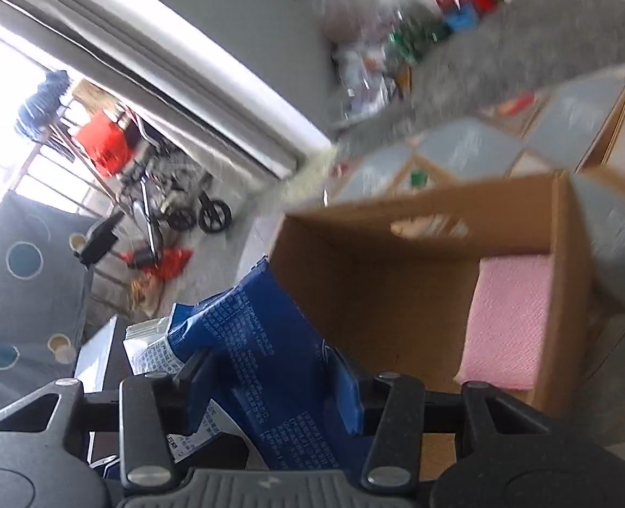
Where along the depth axis is the pink cloth at (509, 328), counting from the camera?
1. 17 centimetres
2. 31 centimetres
3. 9 centimetres
2.
Where along the depth axis is the spot at pixel (96, 415), counting from the camera?
1. 31 centimetres
2. 64 centimetres
3. 7 centimetres
4. 15 centimetres
3.
Where along the depth axis is the open cardboard box at (416, 235), counting from the camera?
1. 24 centimetres
2. 65 centimetres
3. 39 centimetres
4. 107 centimetres
3.
Where along the depth axis is the blue packet at (264, 349), counting from the camera?
1. 8 centimetres
2. 18 centimetres
3. 12 centimetres
4. 6 centimetres
3.
Where along the depth axis is the spot at pixel (391, 450), counting from the camera?
1. 3 centimetres
2. 13 centimetres
3. 6 centimetres
3.
